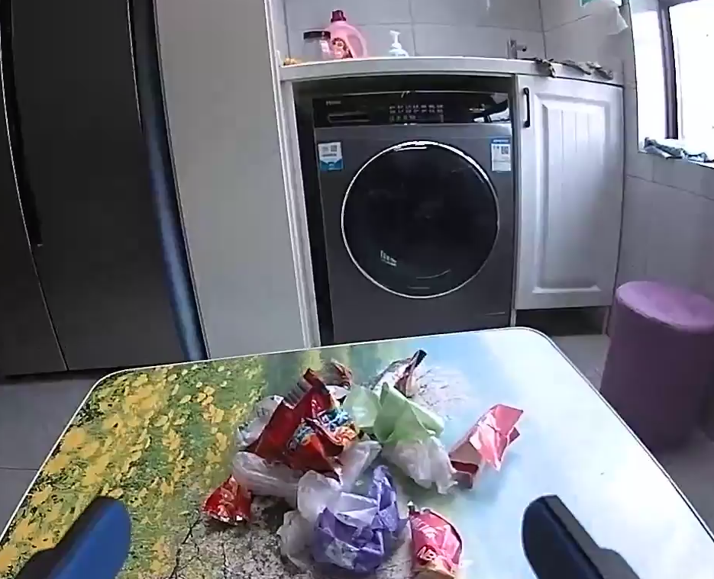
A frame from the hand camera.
> How far do you reckon the spot at [80, 317] is from the spot at [483, 36]? (in metres) A rough figure will do.
1.9
> The spot at [575, 477] and the spot at [483, 447]: distance? (in metres) A rough figure will do.
0.1
> For this image, is the camera closer to the spot at [433, 354] or not, when compared with the spot at [483, 36]? Answer yes or no.
yes
> Depth reading at the spot at [483, 447]? (in metres) A rough figure will do.
0.3
> Distance between the spot at [353, 180] and the spot at [321, 50] please
(in metres) A rough figure will do.
0.7
> Distance of the spot at [353, 180] from camera < 2.2 m? Answer yes or no.
yes
> Report the depth value at the spot at [321, 50]. (in metres) A rough figure will do.
1.6
> Between the spot at [80, 317] and the spot at [575, 477], what's closest to the camera?
spot at [575, 477]
